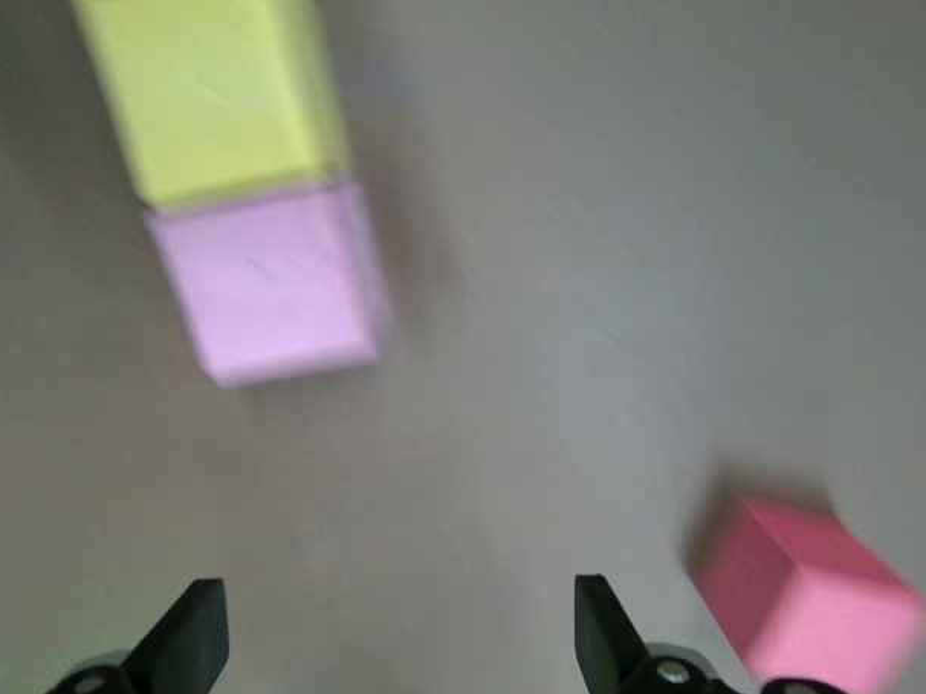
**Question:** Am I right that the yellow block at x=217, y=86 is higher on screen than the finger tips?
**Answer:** Yes.

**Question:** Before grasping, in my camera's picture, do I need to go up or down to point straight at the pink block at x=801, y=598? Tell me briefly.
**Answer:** Down, as the camera sees it.

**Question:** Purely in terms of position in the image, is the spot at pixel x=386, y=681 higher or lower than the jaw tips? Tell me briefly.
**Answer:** In the image, the spot at pixel x=386, y=681 appears lower than the jaw tips.

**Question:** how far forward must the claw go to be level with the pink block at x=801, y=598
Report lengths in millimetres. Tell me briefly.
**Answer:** 82 mm.

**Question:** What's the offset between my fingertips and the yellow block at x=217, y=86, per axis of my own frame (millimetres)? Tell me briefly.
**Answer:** The fingertips need to go 59 mm left, 145 mm up and 39 mm forward.

